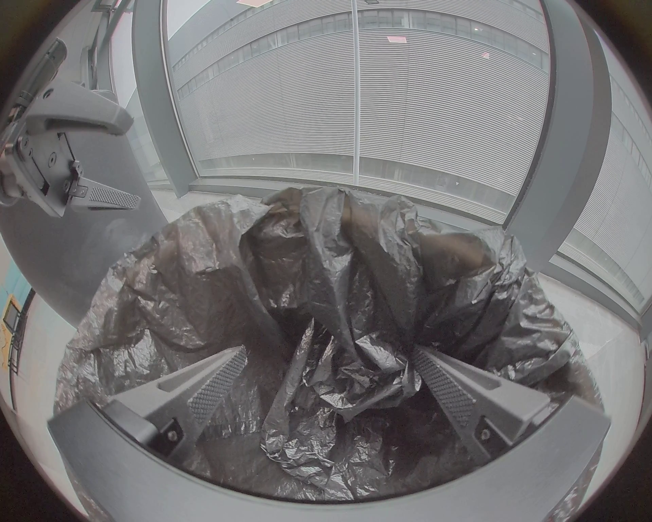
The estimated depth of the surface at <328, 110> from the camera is 0.399 metres.
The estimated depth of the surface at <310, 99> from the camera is 0.391 metres.
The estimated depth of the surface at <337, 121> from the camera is 0.413 metres.
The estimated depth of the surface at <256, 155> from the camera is 0.597 metres.
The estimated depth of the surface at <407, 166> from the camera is 0.418 metres.
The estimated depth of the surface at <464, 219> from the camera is 0.399 metres.
